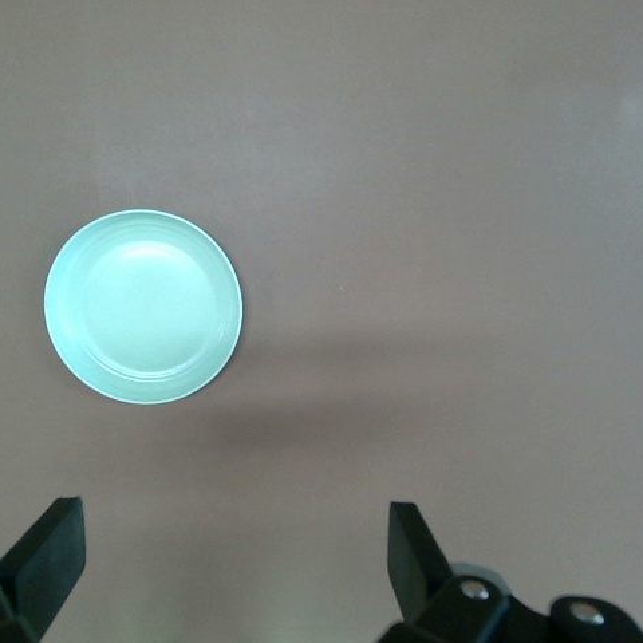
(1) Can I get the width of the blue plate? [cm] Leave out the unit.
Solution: 19.8
